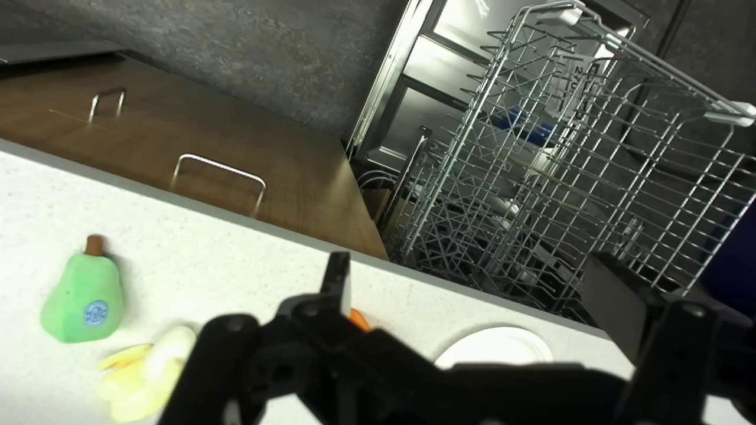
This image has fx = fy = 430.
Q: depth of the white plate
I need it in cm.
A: Roughly 56.4 cm.
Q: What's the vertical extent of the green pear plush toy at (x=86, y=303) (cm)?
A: Roughly 5.7 cm.
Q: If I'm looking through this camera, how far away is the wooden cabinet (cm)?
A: Roughly 64.9 cm.
